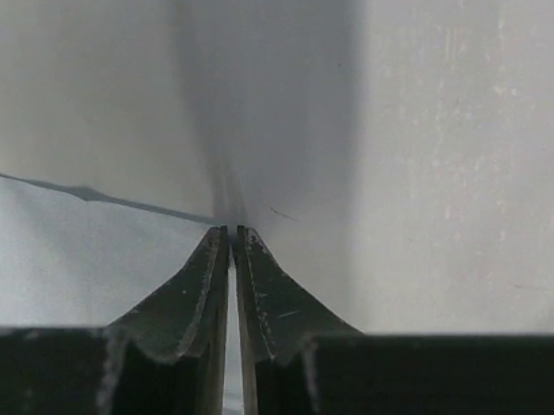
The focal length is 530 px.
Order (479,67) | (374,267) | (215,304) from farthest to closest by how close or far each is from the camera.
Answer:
1. (374,267)
2. (479,67)
3. (215,304)

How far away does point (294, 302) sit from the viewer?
0.303ft

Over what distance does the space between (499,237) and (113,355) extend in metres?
0.13

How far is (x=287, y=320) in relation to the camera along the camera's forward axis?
84mm

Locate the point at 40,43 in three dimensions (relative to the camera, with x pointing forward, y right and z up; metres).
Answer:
(0.139, -0.066, 0.046)

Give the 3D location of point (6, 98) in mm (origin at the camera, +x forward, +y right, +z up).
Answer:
(147, -80, 32)

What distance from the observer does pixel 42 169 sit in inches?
6.06

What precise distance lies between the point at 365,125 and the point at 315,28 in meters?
0.03

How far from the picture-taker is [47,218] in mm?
160

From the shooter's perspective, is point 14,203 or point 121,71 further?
point 14,203

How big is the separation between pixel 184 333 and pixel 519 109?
98 mm

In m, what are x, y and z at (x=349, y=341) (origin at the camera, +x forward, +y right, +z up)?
(0.035, 0.005, -0.009)

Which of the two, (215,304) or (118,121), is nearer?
(215,304)

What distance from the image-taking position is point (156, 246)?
0.16m

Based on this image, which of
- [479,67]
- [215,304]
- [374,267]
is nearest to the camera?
[215,304]

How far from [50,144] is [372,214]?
9.5 centimetres

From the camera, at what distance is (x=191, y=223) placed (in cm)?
15.4

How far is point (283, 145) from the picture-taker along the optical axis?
14.1 centimetres

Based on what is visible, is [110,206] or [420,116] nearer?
[420,116]

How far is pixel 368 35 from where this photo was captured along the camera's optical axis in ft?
0.42

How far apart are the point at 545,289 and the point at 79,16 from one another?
0.14 m

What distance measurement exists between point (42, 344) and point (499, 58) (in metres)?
0.12

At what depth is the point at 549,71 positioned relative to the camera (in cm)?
12.5
